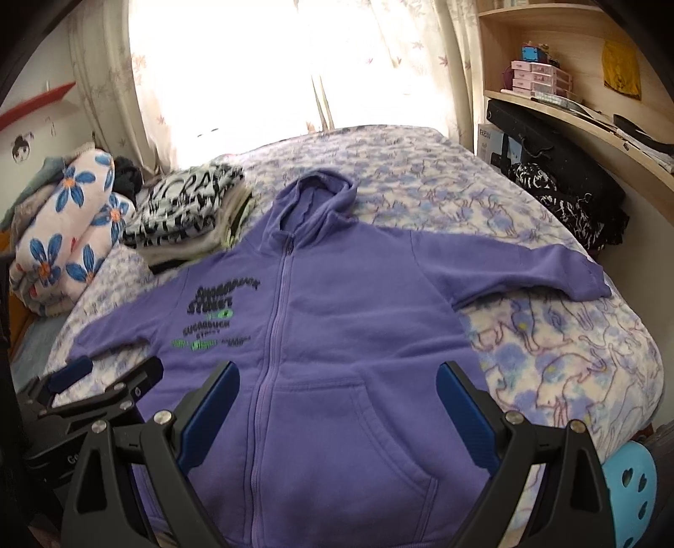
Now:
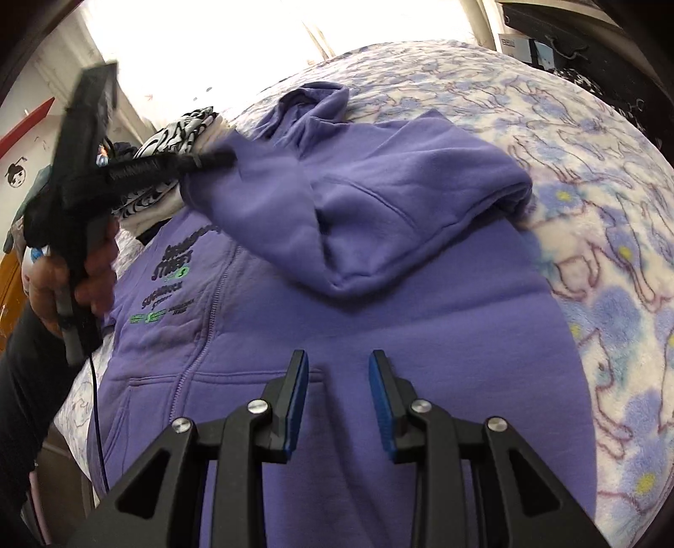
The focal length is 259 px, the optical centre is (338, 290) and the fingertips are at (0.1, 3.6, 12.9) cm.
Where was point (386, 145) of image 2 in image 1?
[389, 250]
